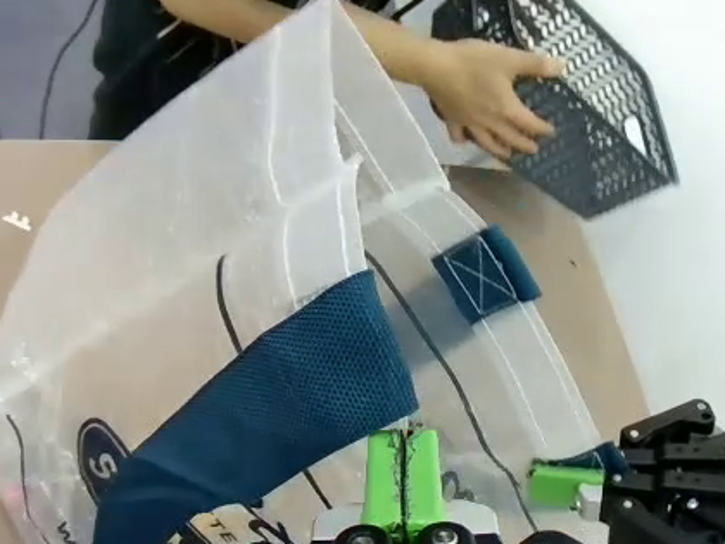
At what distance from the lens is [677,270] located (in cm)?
114.3

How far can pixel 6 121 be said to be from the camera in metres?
1.318

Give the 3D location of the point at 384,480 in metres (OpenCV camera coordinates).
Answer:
(0.004, 0.045, 0.130)

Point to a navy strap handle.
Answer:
(273, 404)

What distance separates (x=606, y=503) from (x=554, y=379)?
61mm

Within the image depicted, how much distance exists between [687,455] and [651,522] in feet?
0.128

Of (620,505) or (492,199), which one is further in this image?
(492,199)

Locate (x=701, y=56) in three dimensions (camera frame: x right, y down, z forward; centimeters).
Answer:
(65.6, -44.6, 106.4)

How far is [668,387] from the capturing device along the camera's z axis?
1.176 m

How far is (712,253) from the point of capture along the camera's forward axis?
109.0 centimetres

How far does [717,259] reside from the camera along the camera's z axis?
1085 mm

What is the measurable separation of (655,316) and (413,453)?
3.947 ft

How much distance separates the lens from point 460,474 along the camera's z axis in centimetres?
29.5

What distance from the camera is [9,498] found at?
30.3cm

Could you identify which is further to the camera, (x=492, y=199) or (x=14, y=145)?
(x=492, y=199)

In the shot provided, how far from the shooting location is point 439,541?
10.6 centimetres

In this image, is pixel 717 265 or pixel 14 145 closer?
pixel 14 145

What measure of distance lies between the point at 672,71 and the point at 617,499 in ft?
3.696
